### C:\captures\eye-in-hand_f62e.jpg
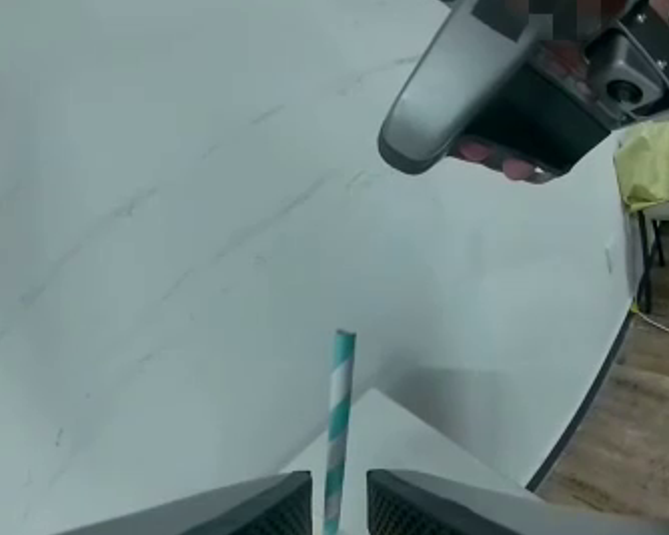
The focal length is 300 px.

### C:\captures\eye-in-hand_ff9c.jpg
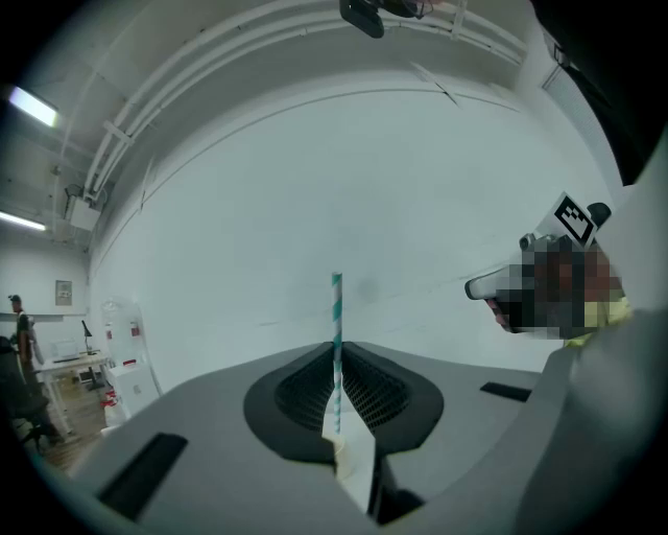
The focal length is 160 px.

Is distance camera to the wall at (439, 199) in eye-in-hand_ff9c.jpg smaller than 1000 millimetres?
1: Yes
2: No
1
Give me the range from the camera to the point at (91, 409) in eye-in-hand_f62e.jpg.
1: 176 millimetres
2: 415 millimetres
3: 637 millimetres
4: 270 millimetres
4
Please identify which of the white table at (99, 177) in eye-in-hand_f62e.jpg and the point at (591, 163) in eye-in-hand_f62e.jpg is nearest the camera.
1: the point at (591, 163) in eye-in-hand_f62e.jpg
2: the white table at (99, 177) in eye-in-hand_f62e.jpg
2
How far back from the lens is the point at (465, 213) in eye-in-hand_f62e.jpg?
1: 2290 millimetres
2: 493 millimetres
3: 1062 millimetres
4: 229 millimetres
2
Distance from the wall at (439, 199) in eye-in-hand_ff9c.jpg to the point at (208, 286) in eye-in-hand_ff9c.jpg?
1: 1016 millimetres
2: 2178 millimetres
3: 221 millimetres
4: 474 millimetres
1
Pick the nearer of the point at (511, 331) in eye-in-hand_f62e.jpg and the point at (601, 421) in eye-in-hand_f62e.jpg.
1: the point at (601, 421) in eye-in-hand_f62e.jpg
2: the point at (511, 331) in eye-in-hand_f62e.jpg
2
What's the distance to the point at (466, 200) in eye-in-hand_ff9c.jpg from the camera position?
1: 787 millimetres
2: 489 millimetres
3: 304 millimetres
2
